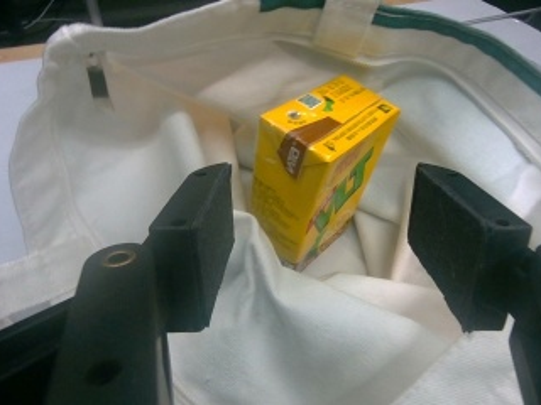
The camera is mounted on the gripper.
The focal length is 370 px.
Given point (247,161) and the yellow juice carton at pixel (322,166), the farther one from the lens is point (247,161).
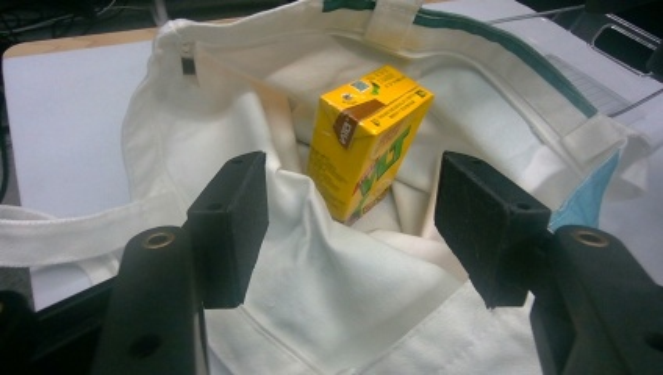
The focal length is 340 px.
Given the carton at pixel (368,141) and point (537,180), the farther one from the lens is point (537,180).
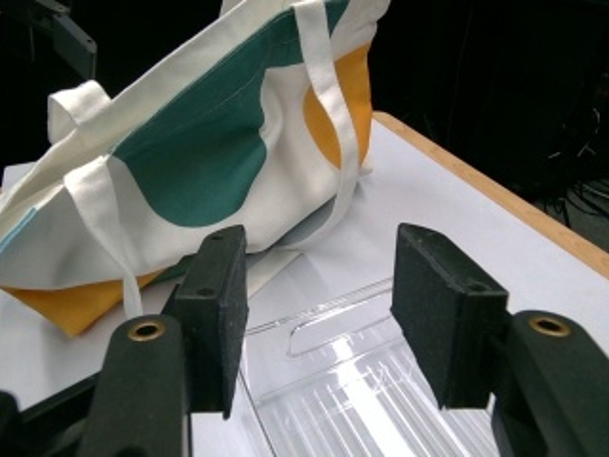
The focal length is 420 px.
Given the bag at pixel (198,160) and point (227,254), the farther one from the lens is the bag at pixel (198,160).
